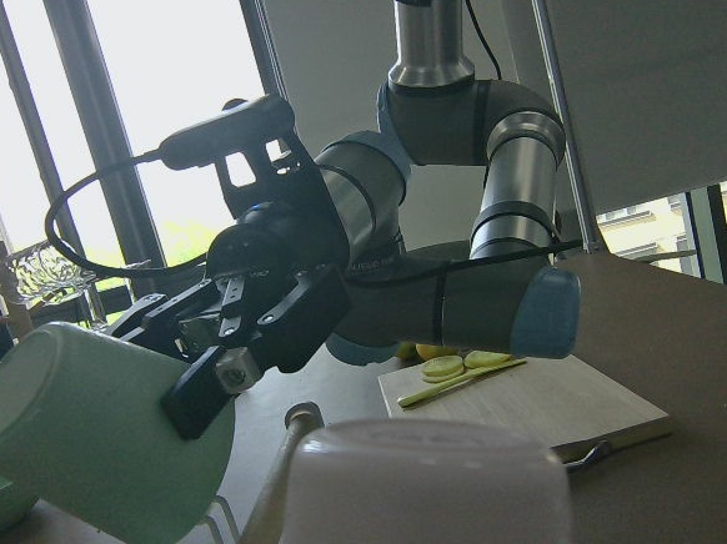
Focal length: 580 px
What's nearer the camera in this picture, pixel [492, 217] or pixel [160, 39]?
pixel [492, 217]
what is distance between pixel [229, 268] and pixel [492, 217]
around 292 millimetres
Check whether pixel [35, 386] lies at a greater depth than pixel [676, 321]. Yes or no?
no
